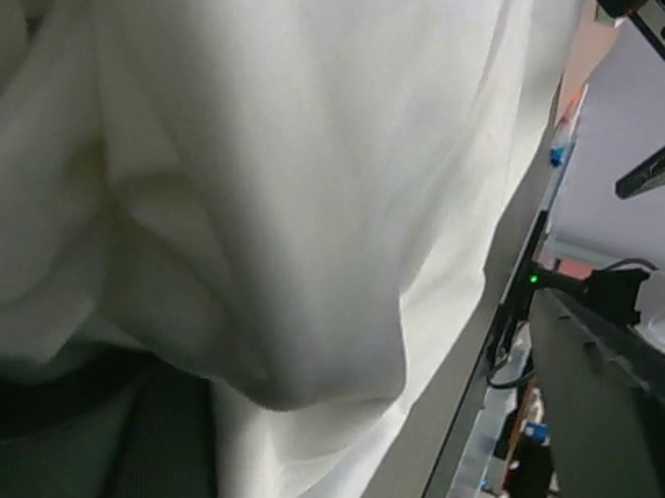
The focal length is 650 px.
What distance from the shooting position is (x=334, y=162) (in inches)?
3.69

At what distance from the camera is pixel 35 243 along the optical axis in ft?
0.26

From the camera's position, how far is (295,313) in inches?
3.60

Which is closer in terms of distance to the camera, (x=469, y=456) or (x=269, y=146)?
(x=269, y=146)

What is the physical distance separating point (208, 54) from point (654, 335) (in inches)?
24.41

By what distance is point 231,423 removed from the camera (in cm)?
11.3

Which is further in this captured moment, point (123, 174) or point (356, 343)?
point (356, 343)

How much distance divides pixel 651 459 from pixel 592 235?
3.375 feet

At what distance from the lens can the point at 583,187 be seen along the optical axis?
3.138ft

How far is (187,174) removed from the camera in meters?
0.08

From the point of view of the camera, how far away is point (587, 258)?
1056mm

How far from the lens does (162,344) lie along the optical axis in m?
0.09

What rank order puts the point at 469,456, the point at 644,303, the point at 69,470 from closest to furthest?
the point at 69,470
the point at 644,303
the point at 469,456

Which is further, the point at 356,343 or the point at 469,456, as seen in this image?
the point at 469,456

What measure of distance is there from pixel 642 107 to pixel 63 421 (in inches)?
34.68

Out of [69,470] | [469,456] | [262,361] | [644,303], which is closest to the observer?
[69,470]

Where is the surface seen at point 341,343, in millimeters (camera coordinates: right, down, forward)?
(2, 14, 101)

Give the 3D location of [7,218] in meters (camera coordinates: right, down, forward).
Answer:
(-0.036, -0.004, 0.076)

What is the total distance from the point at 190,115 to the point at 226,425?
0.06 meters

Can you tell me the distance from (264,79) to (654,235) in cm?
102.1

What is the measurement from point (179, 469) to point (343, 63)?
64 millimetres

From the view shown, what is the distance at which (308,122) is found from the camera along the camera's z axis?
0.284ft

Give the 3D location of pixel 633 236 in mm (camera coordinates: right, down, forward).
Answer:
(481, -19, 982)
